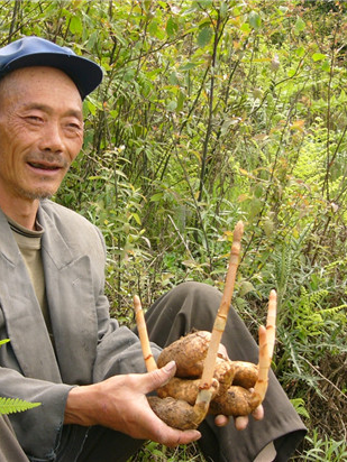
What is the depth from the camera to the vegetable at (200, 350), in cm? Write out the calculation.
Opposite edges: (238, 221), (237, 418)
Physical span parallel to the image plane ≈ 26.1 cm
Apparent span = sqrt((238 - 237)^2 + (418 - 221)^2) = 197 px
Focal length ≈ 1090 px
Depth = focal length * physical span / apparent span = 1090 * 26.1 / 197 = 144.4 cm
